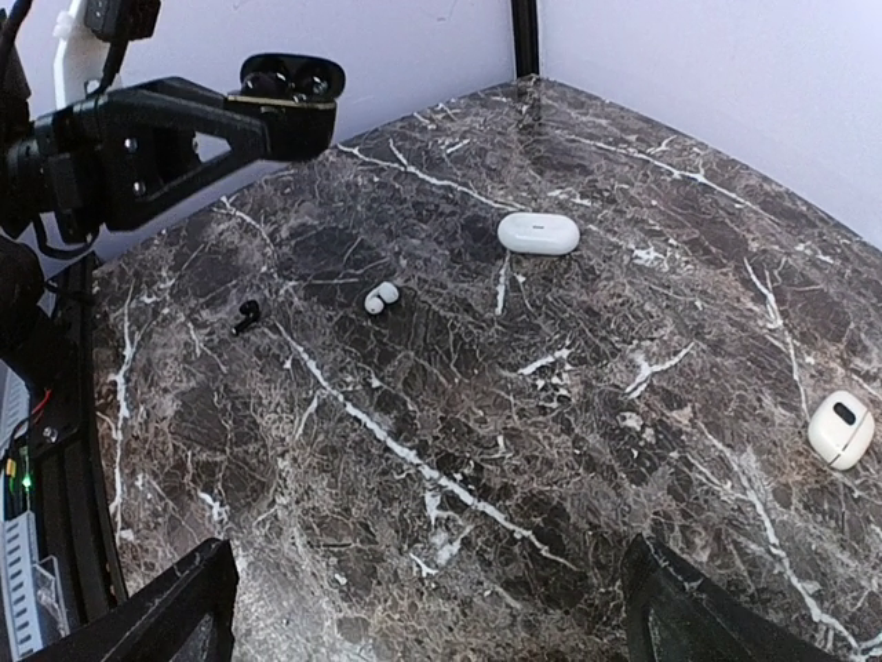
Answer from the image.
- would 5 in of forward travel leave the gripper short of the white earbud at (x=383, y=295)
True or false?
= true
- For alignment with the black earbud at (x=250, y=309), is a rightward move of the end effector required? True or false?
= false
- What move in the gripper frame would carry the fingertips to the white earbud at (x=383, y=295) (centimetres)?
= 3.5 to the left; 4.2 down; 27.3 forward
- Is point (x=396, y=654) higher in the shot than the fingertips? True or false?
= false
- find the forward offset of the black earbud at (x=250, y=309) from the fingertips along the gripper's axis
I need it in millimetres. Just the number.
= 279
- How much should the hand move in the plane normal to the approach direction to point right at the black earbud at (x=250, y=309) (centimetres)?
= 14.7 to the left; 5.5 down
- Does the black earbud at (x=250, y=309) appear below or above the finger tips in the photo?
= above
